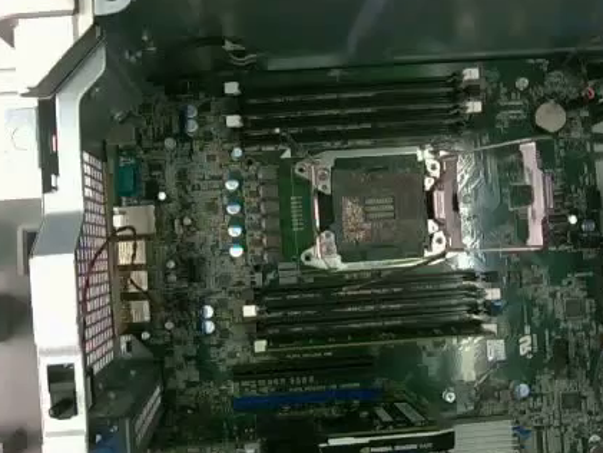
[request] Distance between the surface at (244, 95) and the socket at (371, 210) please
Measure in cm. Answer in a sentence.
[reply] My estimate is 10.7 cm.
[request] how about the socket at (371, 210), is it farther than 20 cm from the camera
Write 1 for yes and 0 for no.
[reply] 1
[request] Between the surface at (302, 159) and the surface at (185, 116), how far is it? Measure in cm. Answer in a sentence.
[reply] That's roughly 7.9 cm.
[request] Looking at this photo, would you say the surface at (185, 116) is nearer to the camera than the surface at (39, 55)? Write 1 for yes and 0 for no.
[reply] 0
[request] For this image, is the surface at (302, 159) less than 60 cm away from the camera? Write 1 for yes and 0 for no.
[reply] 1
